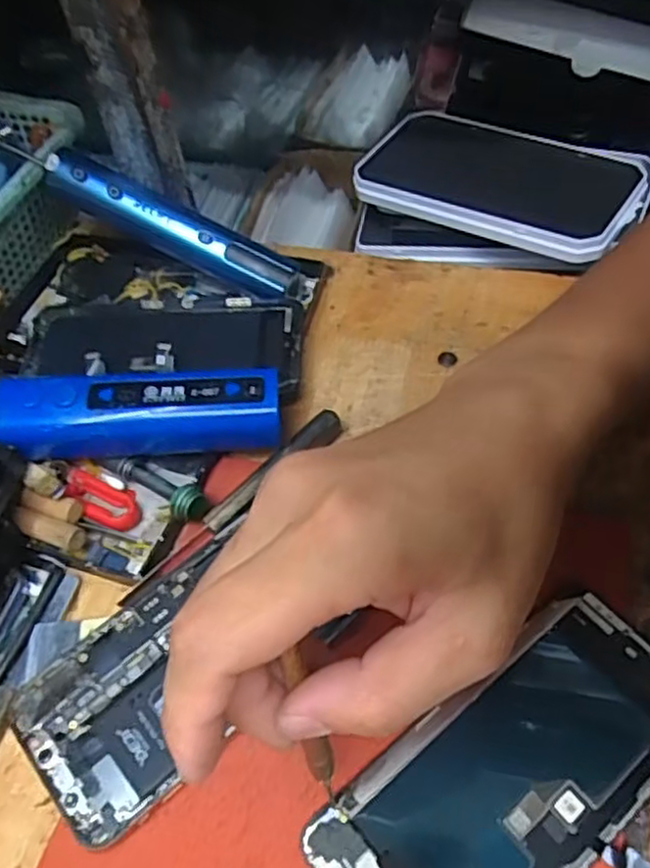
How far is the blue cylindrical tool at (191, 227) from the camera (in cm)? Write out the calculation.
Opposite edges: (45, 163), (309, 298)
Real span across the view ≈ 17.8 cm
Span in the image = sqrt((309 - 45)^2 + (298 - 163)^2) = 297 px
Focal length ≈ 690 px
Depth = focal length * real span / span in the image = 690 * 17.8 / 297 = 41.4 cm
